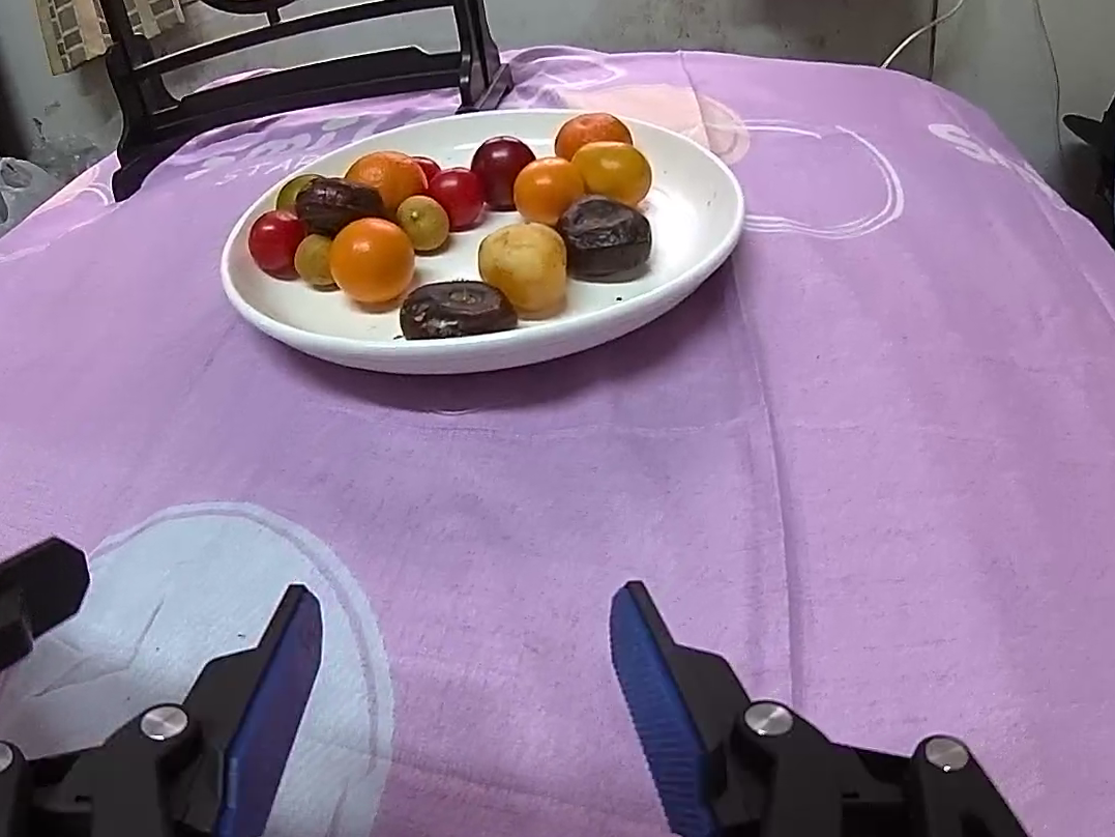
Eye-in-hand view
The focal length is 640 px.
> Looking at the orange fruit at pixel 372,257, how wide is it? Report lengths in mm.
38 mm
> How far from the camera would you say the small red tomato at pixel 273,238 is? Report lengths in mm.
292 mm
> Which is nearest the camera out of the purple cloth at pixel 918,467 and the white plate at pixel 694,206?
the purple cloth
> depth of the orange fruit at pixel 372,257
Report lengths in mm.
263 mm
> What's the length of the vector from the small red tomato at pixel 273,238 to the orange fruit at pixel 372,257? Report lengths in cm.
6.5 cm
